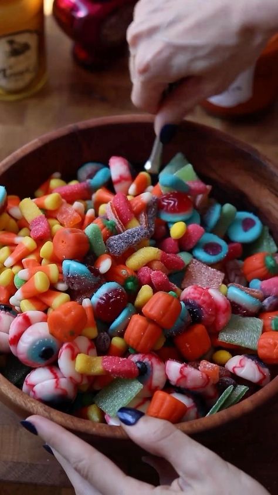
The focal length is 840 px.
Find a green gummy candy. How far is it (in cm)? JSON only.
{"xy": [117, 395], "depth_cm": 56.0}
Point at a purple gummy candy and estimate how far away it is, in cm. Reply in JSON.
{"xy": [126, 240], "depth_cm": 60.4}
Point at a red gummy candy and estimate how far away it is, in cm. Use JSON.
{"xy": [119, 367], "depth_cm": 55.3}
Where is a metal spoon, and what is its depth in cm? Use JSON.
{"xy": [155, 157], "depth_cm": 67.8}
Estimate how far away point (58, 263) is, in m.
0.605
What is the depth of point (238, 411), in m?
0.533
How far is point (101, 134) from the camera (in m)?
0.666
